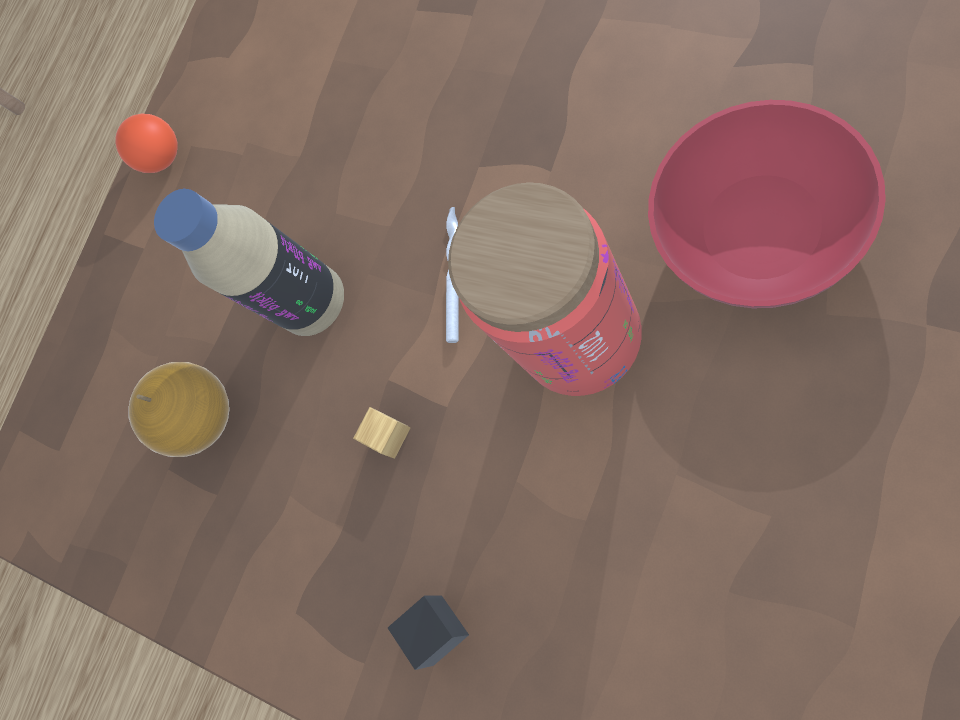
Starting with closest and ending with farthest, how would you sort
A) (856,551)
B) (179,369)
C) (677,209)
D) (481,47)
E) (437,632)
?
(856,551) < (437,632) < (677,209) < (179,369) < (481,47)

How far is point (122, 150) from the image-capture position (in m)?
0.592

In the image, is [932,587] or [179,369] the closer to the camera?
[932,587]

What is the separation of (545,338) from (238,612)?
283 millimetres

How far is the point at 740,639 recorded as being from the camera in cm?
41.4

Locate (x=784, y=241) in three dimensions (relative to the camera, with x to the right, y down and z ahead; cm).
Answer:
(17.0, -6.6, 45.5)

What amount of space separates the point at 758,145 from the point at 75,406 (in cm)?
49.4

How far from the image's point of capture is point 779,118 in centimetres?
44.9

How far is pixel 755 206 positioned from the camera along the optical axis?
466 millimetres

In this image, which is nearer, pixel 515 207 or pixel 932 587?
pixel 515 207

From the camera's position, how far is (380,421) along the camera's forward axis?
19.16 inches

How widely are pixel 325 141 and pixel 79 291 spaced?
22.3 cm

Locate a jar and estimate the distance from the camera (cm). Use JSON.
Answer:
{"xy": [546, 288], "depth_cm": 34.9}

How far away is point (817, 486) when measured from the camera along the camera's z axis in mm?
421

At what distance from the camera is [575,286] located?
13.61 inches

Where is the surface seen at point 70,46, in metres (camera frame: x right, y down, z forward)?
(-0.821, -0.628, 1.636)

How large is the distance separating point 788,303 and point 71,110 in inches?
62.06

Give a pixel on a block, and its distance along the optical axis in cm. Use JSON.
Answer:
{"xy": [381, 433], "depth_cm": 48.4}

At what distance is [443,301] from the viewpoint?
518mm
